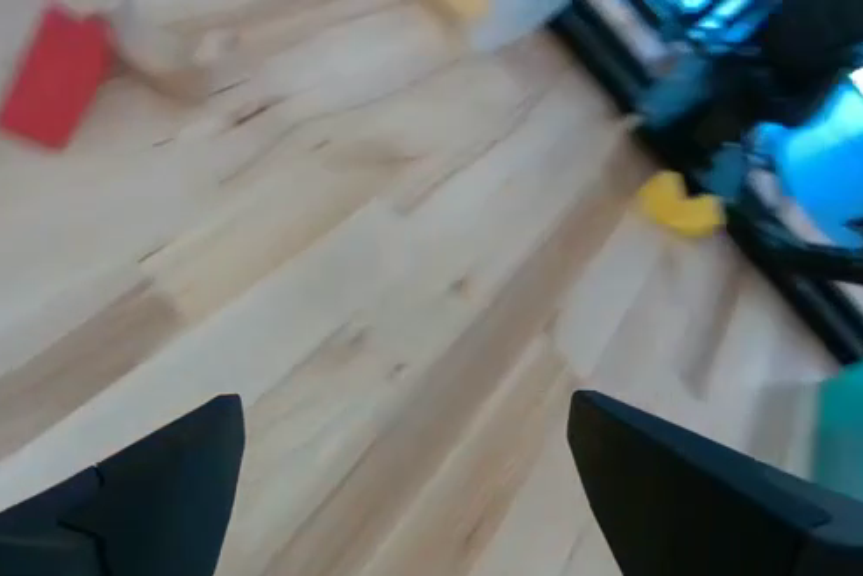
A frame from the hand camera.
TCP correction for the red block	6 in to the left, 3 in up.
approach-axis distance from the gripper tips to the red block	7 in.
